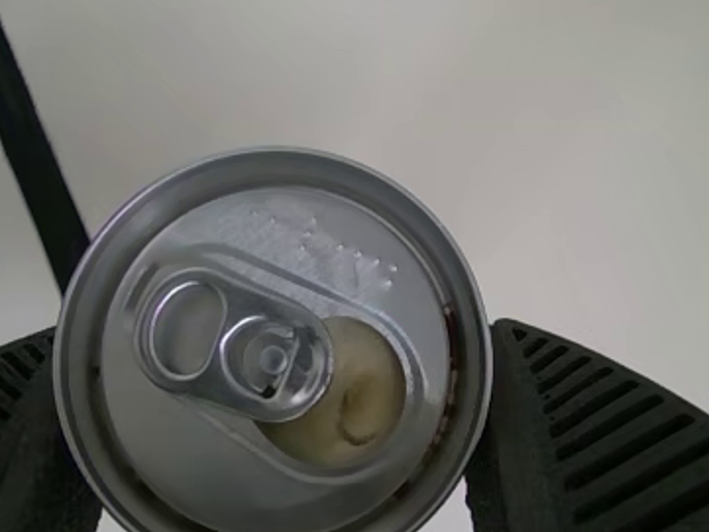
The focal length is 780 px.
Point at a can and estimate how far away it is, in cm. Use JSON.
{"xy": [272, 285], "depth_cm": 9.7}
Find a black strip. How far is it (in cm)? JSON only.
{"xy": [10, 103], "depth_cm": 31.9}
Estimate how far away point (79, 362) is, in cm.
9.7
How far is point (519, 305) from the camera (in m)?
0.312
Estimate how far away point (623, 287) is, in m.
0.315
